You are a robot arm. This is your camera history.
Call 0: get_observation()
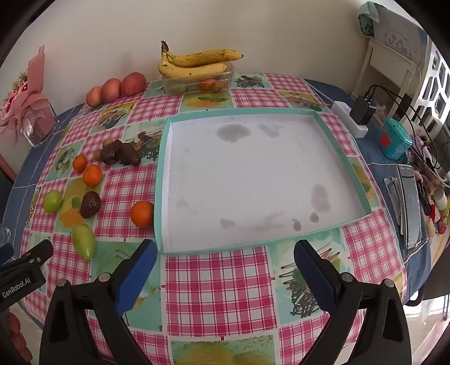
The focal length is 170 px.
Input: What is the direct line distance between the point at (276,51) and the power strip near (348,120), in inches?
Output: roughly 12.1 in
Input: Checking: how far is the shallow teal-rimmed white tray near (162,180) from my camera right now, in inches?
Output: roughly 8.6 in
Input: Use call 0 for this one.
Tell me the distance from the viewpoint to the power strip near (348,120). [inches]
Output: roughly 12.2 in
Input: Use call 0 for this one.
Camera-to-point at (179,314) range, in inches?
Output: roughly 6.0 in
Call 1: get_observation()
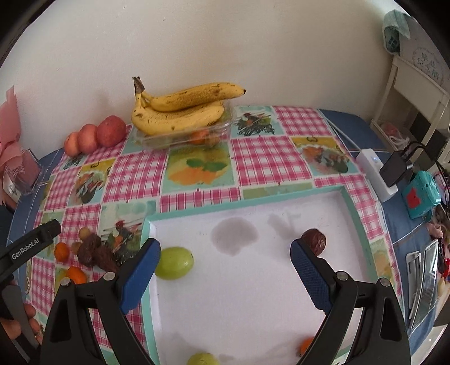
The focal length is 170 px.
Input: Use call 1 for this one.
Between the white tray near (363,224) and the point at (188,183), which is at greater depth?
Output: the point at (188,183)
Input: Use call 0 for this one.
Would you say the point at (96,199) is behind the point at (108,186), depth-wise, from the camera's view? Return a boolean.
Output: false
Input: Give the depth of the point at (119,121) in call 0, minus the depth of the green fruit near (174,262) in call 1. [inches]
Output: 6.2 in
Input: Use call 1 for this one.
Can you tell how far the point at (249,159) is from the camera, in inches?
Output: roughly 11.1 in
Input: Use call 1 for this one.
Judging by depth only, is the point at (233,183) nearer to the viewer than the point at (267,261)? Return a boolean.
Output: false
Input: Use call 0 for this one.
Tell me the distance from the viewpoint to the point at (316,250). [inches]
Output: roughly 7.5 in
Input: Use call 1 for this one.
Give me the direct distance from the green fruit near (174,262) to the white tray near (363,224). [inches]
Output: roughly 9.7 in
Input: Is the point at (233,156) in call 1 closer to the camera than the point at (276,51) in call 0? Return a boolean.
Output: true
